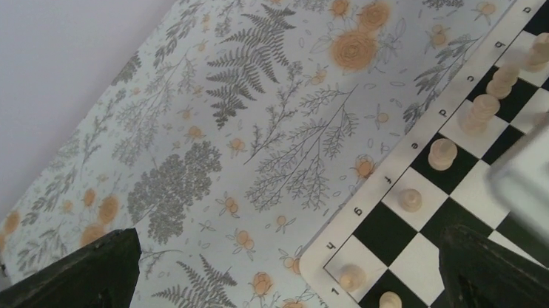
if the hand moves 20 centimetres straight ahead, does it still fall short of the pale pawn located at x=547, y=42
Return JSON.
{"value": false}
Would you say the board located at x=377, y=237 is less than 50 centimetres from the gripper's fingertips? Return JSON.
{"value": true}
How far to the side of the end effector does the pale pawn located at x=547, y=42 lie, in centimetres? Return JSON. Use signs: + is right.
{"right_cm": 18.3}
